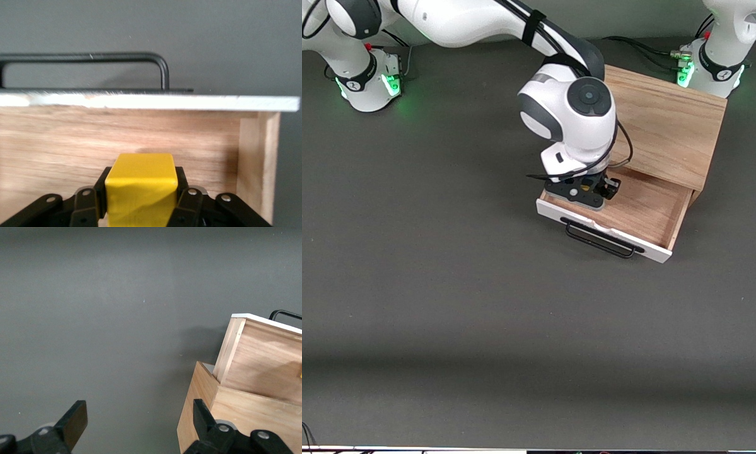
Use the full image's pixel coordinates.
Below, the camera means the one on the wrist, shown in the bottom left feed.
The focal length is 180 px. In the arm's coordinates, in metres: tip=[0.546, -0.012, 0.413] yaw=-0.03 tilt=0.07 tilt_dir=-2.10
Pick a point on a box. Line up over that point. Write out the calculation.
Box: pixel (236, 418)
Going straight down, the gripper lands at: (153, 342)
Offset right in the picture ~ 0.181 m
Offset up in the picture ~ -0.140 m
Picture right, in the arm's axes = (cos(yaw), sin(yaw)) = (cos(-0.03), sin(-0.03)) = (1.000, -0.030)
Picture up, in the arm's axes = (-sin(yaw), cos(yaw)) = (0.030, 1.000)
Move = offset right * picture right + offset up * picture up = 0.181 * (1.000, -0.030) + (-0.140) * (0.030, 1.000) = (0.177, -0.145) m
Target = tip + move = (0.546, -0.012) + (0.177, -0.145) = (0.723, -0.157) m
Length of the move = sqrt(0.177**2 + (-0.145)**2) = 0.229 m
Already lined up (within 0.02 m)? 0.229 >= 0.02, so no
